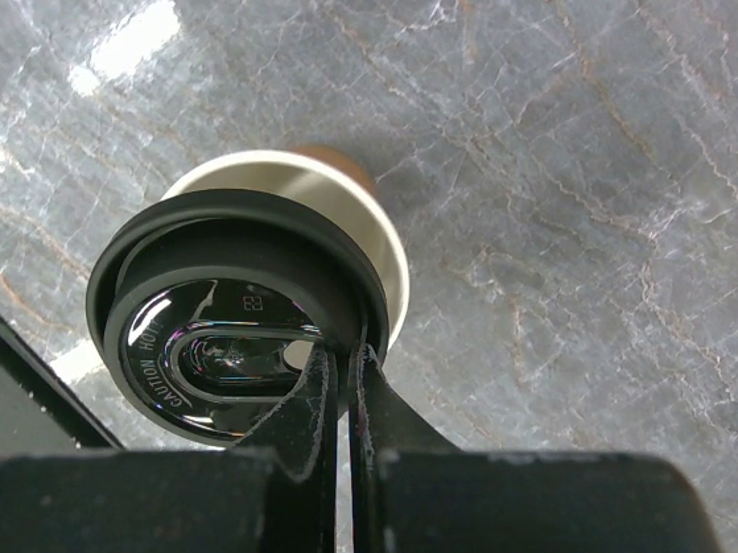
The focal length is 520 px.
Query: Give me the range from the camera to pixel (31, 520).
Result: 3.1 cm
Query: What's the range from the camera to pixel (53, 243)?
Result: 26.6 cm
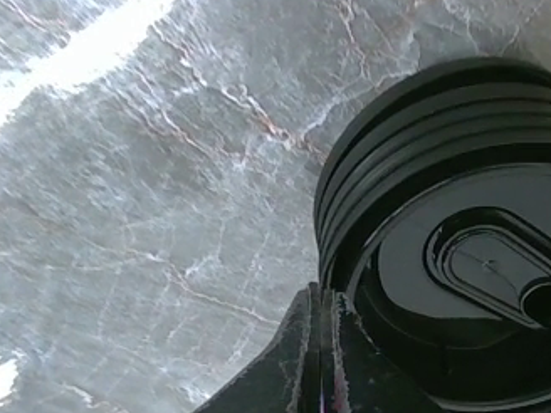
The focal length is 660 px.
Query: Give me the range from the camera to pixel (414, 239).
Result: 16.8 cm
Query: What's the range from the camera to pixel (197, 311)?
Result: 23.2 cm
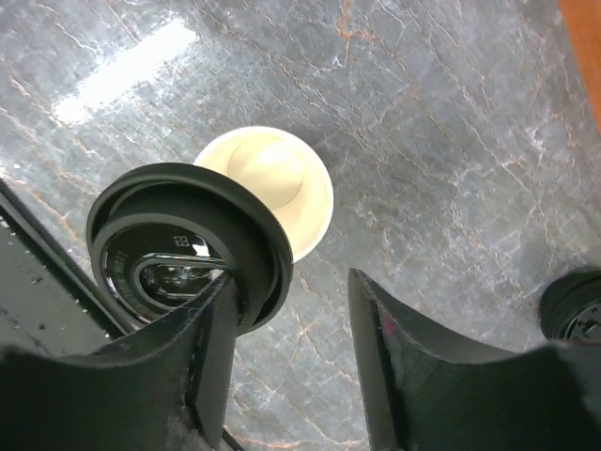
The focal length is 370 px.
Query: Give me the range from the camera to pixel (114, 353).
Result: 6.9 cm
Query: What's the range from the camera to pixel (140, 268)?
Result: 14.9 cm
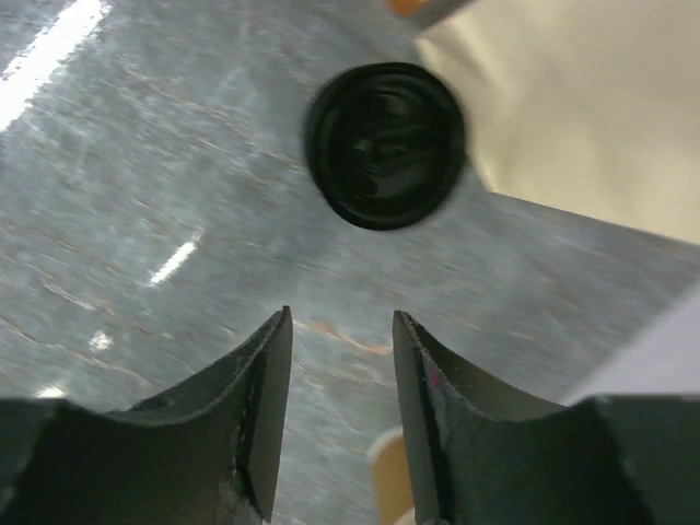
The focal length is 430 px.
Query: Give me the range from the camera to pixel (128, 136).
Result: 25.8 cm
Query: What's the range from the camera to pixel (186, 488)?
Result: 5.7 cm
